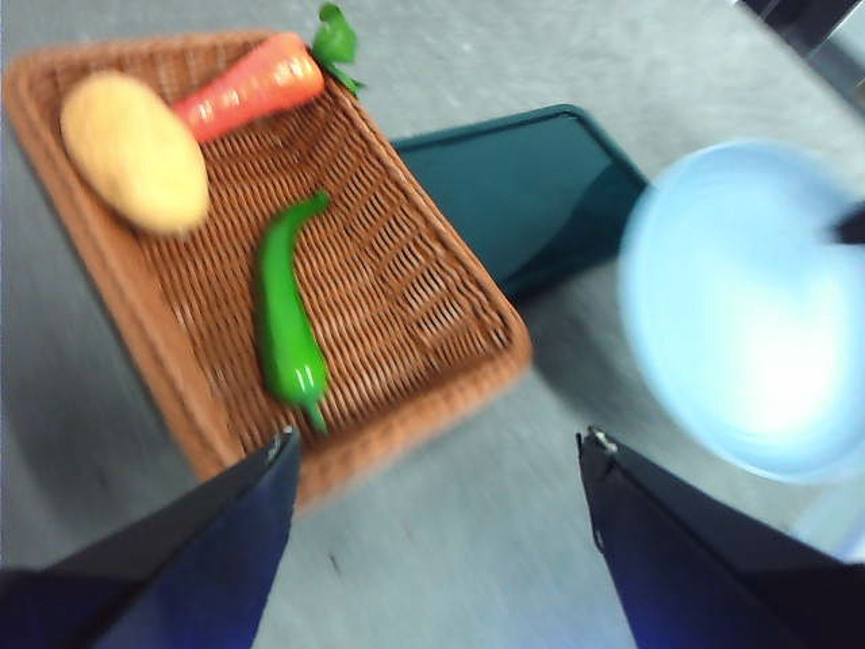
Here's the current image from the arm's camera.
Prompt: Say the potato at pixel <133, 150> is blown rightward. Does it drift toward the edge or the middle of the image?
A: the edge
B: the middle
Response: B

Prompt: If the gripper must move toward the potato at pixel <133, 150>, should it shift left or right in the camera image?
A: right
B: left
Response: B

